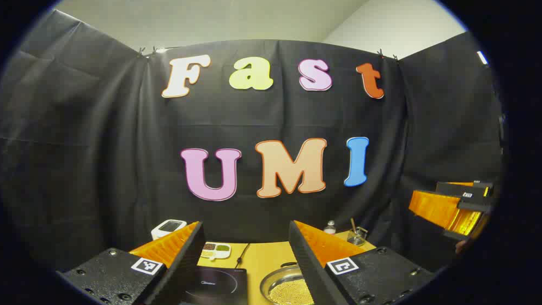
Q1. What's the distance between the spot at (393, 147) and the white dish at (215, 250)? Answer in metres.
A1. 1.053

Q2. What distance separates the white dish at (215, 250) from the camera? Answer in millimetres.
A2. 679

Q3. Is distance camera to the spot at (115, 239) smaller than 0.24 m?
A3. no

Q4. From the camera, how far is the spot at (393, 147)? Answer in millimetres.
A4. 752

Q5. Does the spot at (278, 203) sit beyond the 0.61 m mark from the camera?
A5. yes

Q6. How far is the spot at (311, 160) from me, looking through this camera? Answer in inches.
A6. 31.6

